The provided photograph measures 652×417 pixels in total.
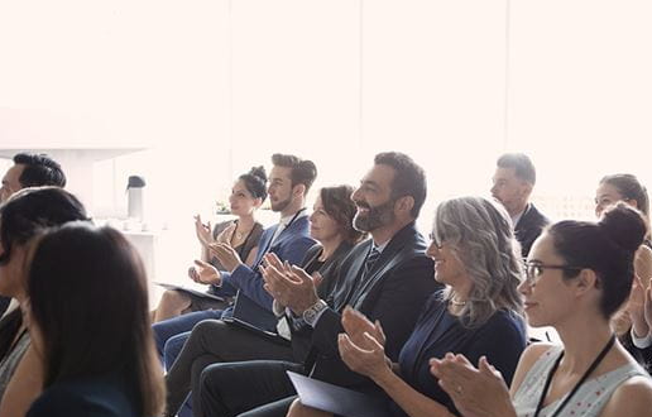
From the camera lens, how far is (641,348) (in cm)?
308

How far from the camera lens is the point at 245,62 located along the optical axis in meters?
10.5

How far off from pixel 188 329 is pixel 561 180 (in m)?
6.04

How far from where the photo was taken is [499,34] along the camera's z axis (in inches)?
372

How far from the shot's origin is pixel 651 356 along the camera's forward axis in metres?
3.11

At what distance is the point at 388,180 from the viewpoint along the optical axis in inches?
132

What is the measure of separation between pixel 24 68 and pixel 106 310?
618 centimetres

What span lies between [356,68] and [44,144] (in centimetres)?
380

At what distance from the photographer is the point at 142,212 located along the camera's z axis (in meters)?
7.34

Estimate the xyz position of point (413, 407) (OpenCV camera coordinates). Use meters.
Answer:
(0.23, 0.51, 2.34)

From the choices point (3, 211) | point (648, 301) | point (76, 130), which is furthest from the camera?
point (76, 130)

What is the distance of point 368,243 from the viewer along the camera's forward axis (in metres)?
3.58

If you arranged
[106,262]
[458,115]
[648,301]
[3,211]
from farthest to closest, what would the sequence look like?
[458,115] → [648,301] → [3,211] → [106,262]

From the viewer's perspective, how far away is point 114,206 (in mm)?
11265

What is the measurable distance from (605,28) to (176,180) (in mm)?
5187

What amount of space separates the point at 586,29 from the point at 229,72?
4014mm

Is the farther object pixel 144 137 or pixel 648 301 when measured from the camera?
pixel 144 137

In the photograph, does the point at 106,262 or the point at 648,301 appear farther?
the point at 648,301

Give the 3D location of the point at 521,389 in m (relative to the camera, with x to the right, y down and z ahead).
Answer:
(0.45, 0.42, 2.08)

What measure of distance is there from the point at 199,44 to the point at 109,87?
2385 millimetres

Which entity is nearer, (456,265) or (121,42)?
(456,265)

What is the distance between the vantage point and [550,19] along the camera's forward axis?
30.4 feet

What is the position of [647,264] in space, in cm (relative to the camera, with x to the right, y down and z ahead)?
(125, 22, 351)
